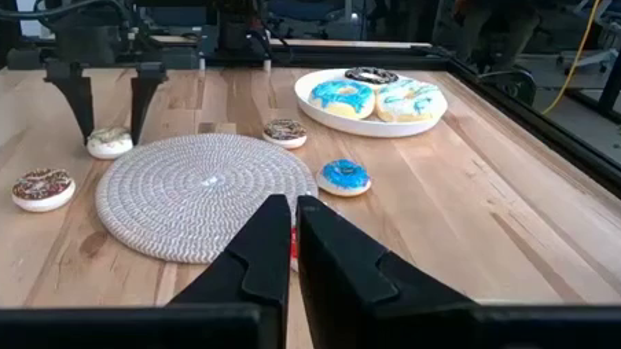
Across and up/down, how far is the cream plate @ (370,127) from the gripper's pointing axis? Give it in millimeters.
120 right, then 113 down
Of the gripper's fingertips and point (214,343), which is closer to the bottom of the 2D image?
point (214,343)
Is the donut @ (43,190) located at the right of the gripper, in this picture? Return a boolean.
false
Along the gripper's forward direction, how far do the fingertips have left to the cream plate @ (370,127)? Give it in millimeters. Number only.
385
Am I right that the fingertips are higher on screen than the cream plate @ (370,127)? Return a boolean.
false
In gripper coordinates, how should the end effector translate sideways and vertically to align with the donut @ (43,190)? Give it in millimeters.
189 left, then 117 down
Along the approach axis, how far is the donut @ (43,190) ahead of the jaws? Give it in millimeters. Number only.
237
